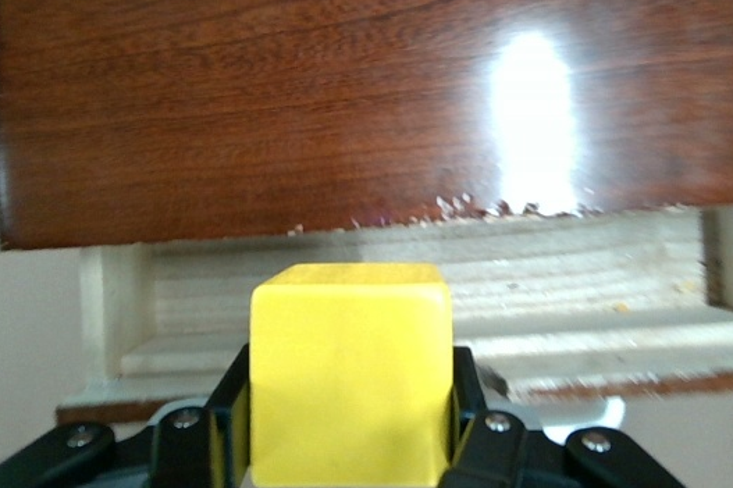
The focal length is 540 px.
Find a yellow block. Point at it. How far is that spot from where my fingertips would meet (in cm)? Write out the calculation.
Where the fingertips would meet: at (360, 376), depth ~ 16.4 cm
Yellow block: at (351, 338), depth ~ 13.2 cm
Ahead = object depth - fingertip depth = 13.2 - 16.4 = -3.2 cm
Right of the fingertips ~ 0.0 cm
Down from the fingertips ~ -2.1 cm
Straight-line distance = sqrt(ahead**2 + right**2 + down**2) = sqrt((-3.2)**2 + 0.0**2 + (-2.1)**2) = 3.8 cm
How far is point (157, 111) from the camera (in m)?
0.202
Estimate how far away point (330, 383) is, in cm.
13.1
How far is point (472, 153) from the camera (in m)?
0.201
